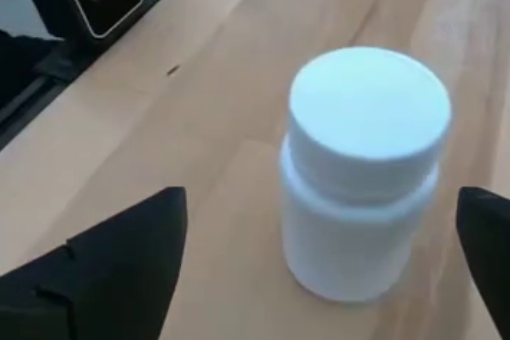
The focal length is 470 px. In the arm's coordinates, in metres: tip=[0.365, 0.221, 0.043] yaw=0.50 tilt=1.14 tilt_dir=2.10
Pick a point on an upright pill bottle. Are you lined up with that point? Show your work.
Upright pill bottle: pixel (364, 170)
Spot straight below the gripper: (319, 204)
Offset right in the picture ≈ 0.009 m
Offset up in the picture ≈ -0.003 m
Picture right, in the arm's axes = (cos(yaw), sin(yaw)) = (cos(0.50), sin(0.50)) = (0.878, 0.479)
Picture up, in the arm's axes = (-sin(yaw), cos(yaw)) = (-0.479, 0.878)
Move = offset right × picture right + offset up × picture up = 0.009 × (0.878, 0.479) + (-0.003) × (-0.479, 0.878) = (0.009, 0.002) m
Target = tip + move = (0.365, 0.221) + (0.009, 0.002) = (0.374, 0.223) m
Length of the move = √(0.009² + 0.002²) = 0.009 m
Lined up (within 0.02 m)? 0.009 < 0.02, so yes
